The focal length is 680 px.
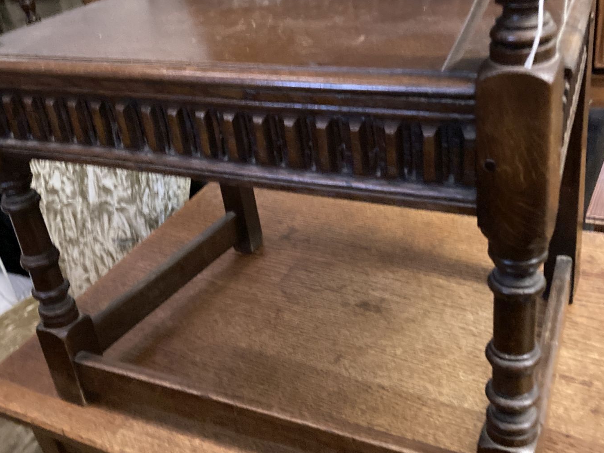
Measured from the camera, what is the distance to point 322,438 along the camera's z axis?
63cm

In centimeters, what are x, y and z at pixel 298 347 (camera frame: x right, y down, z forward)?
(0, 15, 83)

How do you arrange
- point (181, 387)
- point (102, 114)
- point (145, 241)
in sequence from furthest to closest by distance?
point (145, 241)
point (181, 387)
point (102, 114)

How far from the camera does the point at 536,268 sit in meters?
0.47

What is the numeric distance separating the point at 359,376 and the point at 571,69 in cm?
44

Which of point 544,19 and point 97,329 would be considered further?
point 97,329

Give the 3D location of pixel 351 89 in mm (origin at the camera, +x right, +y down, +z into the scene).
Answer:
(33, -92, 462)

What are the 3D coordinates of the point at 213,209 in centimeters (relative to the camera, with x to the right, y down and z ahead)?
(-15, -3, 117)

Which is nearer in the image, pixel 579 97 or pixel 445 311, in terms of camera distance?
pixel 579 97

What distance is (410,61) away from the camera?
18.8 inches

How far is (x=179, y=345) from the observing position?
2.85 feet

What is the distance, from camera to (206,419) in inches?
28.4

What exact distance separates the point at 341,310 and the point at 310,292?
2.5 inches

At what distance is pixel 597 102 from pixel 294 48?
163cm

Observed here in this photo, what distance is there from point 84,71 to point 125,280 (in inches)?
20.1

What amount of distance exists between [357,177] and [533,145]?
5.2 inches

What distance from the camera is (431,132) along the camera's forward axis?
1.50ft

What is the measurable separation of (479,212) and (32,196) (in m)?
0.47

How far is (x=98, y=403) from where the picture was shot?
2.64 ft

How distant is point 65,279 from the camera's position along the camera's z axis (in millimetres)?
742

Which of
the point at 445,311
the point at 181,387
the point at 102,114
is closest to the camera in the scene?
the point at 102,114

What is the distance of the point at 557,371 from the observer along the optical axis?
0.75m
